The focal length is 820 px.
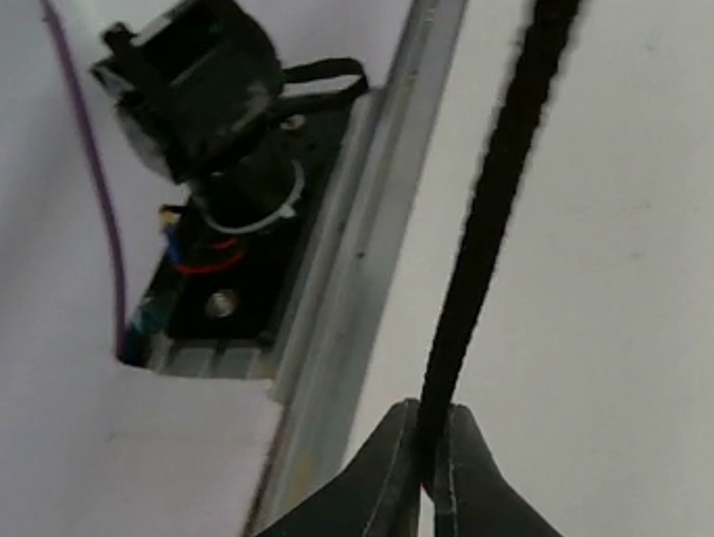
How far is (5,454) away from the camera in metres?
0.484

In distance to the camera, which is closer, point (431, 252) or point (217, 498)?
point (217, 498)

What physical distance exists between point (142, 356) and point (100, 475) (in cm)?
7.5

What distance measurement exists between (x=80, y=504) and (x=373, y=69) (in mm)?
340

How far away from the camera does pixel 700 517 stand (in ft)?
1.043

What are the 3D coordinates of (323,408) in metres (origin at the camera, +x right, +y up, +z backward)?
(-0.017, -0.073, -0.425)

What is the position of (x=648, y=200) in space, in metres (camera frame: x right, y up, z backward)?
(0.159, 0.037, -0.433)

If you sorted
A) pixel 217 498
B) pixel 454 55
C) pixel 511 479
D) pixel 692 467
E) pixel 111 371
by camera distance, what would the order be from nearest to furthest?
pixel 692 467 → pixel 511 479 → pixel 217 498 → pixel 111 371 → pixel 454 55

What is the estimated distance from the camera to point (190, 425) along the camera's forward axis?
449 millimetres

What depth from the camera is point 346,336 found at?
45.0 cm

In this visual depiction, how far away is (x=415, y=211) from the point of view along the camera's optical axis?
491 mm

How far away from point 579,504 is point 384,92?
0.332m

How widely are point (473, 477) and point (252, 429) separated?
34.0 cm

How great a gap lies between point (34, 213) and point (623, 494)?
1.553ft

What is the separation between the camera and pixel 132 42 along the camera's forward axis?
404 mm

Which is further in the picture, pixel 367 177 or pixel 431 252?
pixel 367 177

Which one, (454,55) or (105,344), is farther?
(454,55)

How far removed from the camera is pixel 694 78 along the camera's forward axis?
0.480m

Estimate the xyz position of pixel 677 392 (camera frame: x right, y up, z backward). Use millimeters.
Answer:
(147, -57, -357)

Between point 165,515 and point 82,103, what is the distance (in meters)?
0.380

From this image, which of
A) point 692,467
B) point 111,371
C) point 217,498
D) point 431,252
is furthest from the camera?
point 111,371

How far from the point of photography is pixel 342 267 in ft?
1.592

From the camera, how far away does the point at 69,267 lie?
57.4cm
